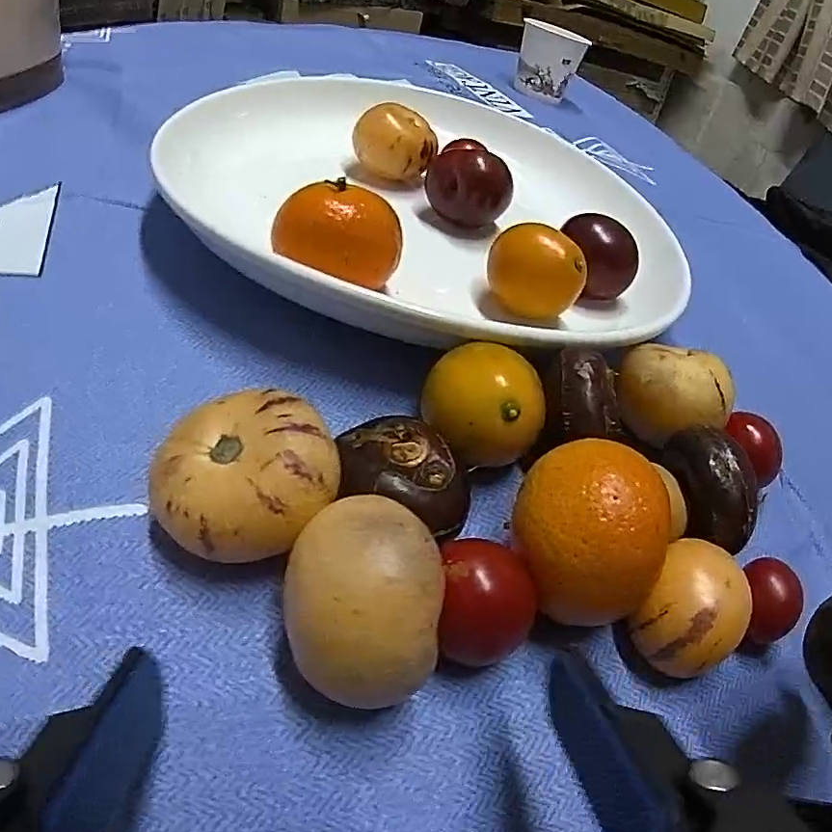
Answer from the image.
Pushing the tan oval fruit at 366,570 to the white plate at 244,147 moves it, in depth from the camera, farther
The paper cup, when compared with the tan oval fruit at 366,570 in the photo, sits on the right.
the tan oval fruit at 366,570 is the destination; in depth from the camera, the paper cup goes closer
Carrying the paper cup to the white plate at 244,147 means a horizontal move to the left in the frame.
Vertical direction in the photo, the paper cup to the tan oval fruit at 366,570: down.
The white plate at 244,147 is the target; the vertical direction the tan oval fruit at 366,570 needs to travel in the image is up.
